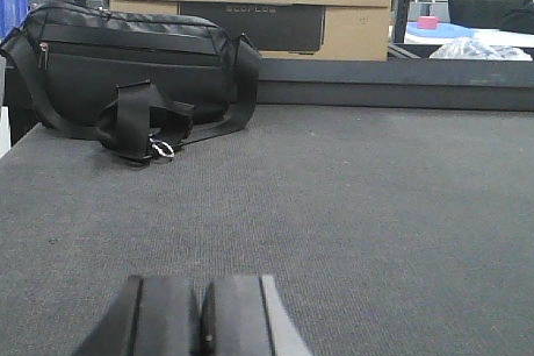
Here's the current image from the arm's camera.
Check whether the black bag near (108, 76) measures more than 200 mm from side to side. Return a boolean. true
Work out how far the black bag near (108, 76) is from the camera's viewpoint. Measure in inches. about 30.5 in
